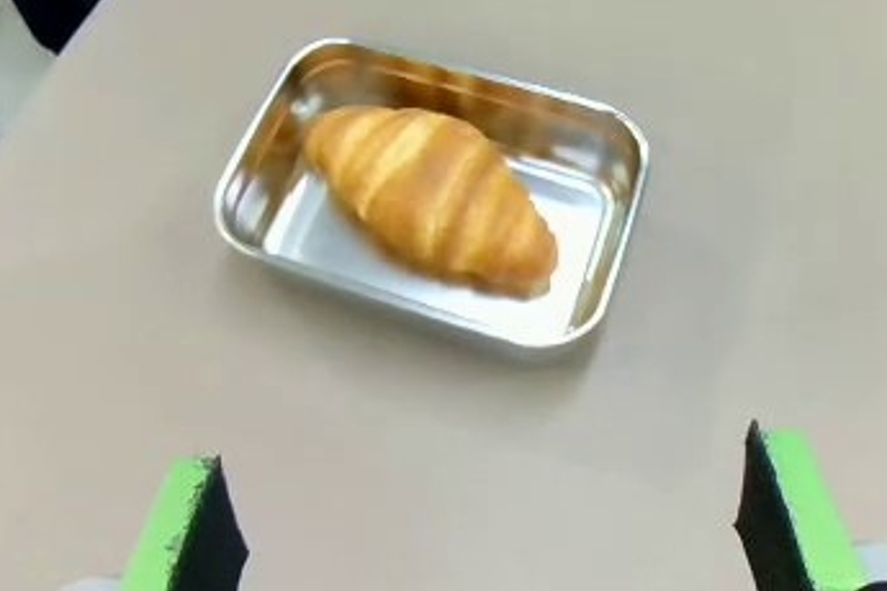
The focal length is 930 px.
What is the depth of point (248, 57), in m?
0.53
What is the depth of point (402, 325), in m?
0.45
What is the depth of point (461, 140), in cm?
44.5
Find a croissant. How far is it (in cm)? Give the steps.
Location: (412, 173)
Endpoints: (351, 108), (536, 293)
Apparent span = sqrt((536 - 351)^2 + (293 - 108)^2) = 262 px
True span ≈ 13.0 cm
Distance = focal length * true span / apparent span = 930 * 13.0 / 262 = 46.1 cm
